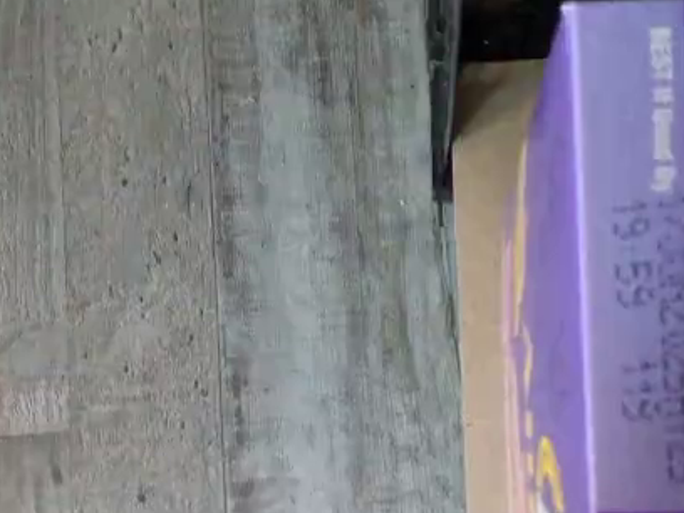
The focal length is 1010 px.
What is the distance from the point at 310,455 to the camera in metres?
0.380

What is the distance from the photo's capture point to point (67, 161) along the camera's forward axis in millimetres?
399

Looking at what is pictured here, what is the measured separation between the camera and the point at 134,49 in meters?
0.401

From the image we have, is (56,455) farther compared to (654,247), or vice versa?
(56,455)

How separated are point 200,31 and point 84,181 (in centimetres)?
7.3

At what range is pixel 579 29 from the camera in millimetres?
112

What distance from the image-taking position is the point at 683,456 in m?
0.106

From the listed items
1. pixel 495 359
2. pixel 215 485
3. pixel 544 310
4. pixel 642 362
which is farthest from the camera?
pixel 215 485

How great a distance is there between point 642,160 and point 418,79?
29.0 cm

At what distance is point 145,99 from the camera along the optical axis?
1.310 ft

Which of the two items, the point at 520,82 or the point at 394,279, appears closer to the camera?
the point at 520,82

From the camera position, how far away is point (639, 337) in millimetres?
108

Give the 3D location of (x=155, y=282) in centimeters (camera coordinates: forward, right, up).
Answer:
(39.1, -7.1, -1.0)

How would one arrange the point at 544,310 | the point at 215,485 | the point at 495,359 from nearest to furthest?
1. the point at 544,310
2. the point at 495,359
3. the point at 215,485

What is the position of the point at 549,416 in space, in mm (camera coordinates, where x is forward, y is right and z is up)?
(135, 28, -22)

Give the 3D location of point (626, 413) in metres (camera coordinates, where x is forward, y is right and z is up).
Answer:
(0.107, 0.031, -0.017)

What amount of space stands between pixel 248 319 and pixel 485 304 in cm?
11.2

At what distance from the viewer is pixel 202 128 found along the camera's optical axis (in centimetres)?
39.7

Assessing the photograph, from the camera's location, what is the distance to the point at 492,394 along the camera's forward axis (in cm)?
30.6

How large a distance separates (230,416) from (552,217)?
0.886ft

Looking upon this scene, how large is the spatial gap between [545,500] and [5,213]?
0.305m

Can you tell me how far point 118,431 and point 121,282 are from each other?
0.056 meters
